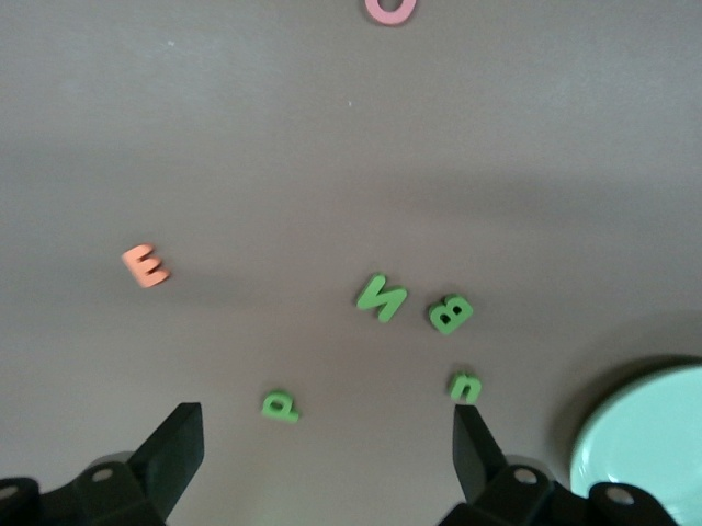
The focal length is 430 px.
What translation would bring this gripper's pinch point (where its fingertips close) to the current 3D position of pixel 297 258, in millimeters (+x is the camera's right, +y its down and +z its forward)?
(-34, -70, 169)

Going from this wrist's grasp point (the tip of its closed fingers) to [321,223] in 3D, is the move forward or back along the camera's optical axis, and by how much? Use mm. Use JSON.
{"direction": "forward", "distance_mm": 160}

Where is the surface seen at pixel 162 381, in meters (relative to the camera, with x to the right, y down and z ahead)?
(-0.168, 0.100, 0.370)

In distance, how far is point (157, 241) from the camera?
1.078 ft

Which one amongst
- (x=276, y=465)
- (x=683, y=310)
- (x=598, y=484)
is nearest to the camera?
(x=598, y=484)

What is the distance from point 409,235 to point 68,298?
28.0 centimetres

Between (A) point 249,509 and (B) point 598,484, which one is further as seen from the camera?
(A) point 249,509

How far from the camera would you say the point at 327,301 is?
1.133 feet

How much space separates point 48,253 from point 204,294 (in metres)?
0.12

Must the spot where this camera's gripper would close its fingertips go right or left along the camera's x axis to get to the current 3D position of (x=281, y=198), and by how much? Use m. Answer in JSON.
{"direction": "left", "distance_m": 0.044}

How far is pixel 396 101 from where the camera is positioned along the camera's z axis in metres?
0.30

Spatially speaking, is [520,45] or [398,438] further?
[398,438]

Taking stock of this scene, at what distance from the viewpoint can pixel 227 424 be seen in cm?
38.5

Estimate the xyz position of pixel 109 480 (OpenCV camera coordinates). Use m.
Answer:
(-0.059, 0.051, 0.102)

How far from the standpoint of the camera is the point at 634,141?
1.006 feet

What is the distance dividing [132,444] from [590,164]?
45.7 centimetres

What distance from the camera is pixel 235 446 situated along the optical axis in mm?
393

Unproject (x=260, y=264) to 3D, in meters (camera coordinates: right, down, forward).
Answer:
(-0.074, -0.002, 0.335)

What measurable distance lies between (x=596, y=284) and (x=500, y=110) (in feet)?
0.53

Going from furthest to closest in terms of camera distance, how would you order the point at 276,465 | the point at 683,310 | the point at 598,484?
1. the point at 276,465
2. the point at 683,310
3. the point at 598,484

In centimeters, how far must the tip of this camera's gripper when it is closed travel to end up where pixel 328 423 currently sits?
23.4

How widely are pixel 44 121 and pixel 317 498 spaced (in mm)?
395

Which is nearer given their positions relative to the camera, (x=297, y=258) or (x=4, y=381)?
(x=297, y=258)

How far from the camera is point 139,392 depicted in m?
0.37

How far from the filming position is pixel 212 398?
0.38m

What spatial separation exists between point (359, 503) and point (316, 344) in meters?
0.18

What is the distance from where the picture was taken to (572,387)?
0.37m
